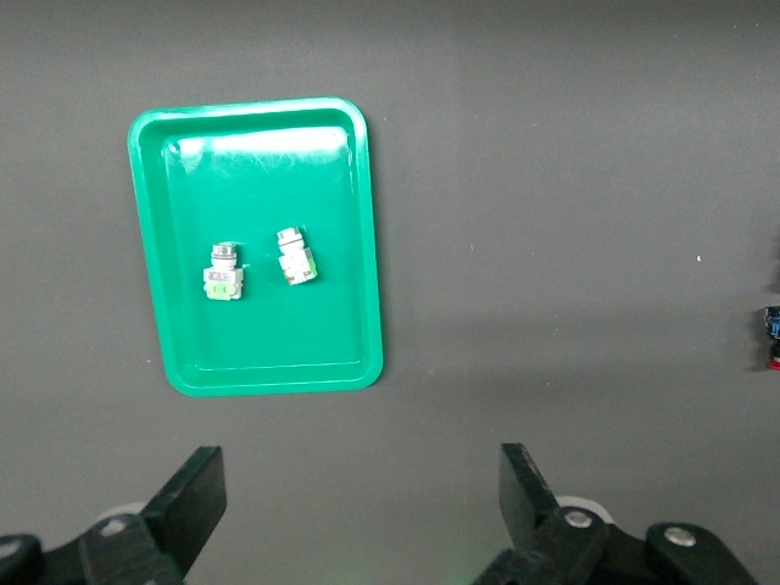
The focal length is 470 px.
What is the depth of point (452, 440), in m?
0.61
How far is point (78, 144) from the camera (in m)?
0.54
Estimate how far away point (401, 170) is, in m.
0.54
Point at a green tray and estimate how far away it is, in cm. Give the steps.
Pixel: (237, 173)
Edge pixels: (245, 104), (265, 392)
Apparent size = sqrt((265 - 245)^2 + (392 - 104)^2) = 289 px
Actual size: about 33.1 cm
Distance from the camera = focal length * actual size / apparent size = 470 * 33.1 / 289 = 53.8 cm
